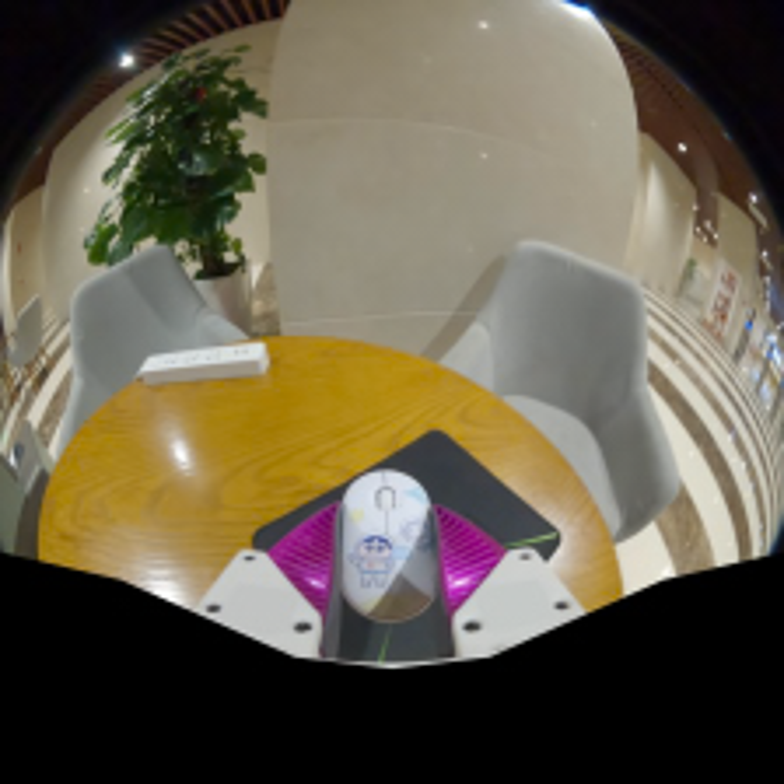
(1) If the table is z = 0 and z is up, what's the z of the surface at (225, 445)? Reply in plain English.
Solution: Its height is 0.0 cm.
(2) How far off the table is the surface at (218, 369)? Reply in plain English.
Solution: It's 1.8 cm up.
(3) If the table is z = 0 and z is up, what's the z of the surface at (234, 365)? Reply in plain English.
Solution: Its height is 2.1 cm.
